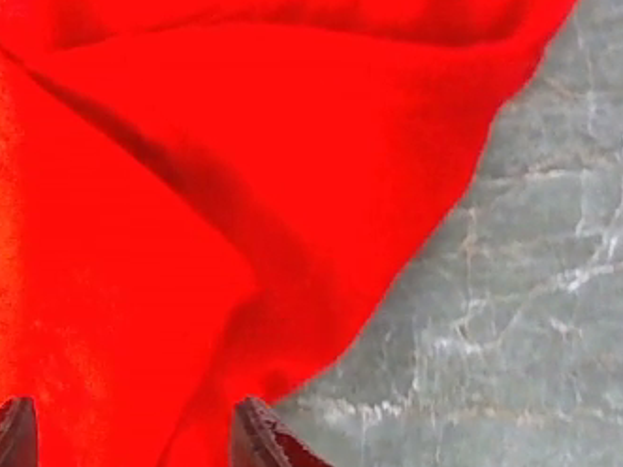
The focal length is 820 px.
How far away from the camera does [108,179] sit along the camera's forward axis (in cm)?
17.7

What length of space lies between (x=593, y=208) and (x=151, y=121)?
9.5 cm

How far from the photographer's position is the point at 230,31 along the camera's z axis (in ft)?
0.57

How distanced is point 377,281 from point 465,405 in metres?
0.04

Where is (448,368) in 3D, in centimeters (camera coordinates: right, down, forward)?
(3.0, 3.1, 19.2)

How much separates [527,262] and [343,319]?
0.04 m

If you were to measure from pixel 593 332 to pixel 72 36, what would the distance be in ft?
0.43

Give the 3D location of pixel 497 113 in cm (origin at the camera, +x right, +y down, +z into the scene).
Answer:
(3.8, -2.4, 18.6)

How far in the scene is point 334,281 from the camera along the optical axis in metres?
0.18

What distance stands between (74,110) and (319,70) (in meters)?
0.05

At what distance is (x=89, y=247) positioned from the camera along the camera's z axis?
17.8 cm

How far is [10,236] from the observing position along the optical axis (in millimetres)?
180

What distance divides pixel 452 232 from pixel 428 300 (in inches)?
0.62

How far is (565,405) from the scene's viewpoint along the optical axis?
0.19 m

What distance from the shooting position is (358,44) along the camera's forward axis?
0.567ft

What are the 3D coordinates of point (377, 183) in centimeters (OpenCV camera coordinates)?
(1.3, -1.0, 18.0)

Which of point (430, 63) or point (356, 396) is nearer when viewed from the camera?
point (430, 63)

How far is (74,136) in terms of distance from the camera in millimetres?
177

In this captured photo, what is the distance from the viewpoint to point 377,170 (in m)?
0.18
